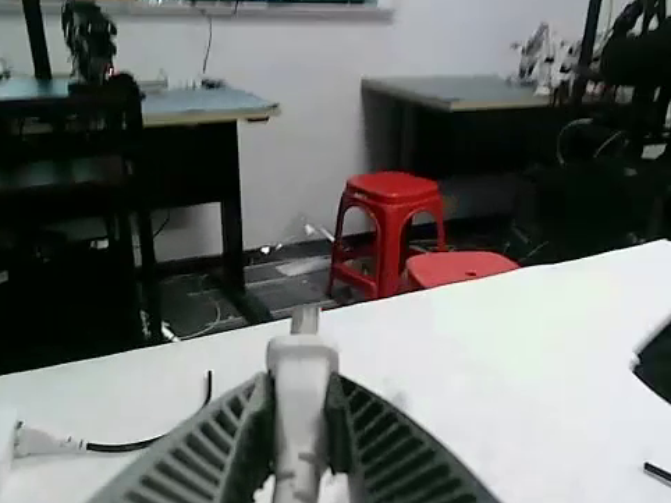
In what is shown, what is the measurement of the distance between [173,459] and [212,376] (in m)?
0.32

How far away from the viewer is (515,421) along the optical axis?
391mm

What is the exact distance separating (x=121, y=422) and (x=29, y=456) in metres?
0.05

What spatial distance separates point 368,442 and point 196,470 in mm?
29

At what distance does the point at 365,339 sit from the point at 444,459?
36.3cm

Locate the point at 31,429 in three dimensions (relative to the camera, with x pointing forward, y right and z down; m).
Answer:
(0.352, -0.172, 0.101)

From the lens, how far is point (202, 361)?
42.1 centimetres

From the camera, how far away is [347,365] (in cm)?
43.3

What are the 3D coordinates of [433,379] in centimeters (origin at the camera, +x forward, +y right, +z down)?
(42.4, 6.5, 8.5)

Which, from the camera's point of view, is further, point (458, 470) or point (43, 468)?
point (43, 468)

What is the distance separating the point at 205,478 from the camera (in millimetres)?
96

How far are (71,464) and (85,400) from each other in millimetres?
52

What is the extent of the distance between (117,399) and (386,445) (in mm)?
319

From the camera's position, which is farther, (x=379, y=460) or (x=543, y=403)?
(x=543, y=403)

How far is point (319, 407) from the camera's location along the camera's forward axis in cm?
12.2

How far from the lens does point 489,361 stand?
445mm

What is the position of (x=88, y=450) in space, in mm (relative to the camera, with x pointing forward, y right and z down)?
(345, -137, 110)

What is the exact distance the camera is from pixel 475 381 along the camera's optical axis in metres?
0.43

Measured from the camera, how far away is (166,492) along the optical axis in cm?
9.3

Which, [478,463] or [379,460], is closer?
[379,460]

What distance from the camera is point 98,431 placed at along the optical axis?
35.8 centimetres
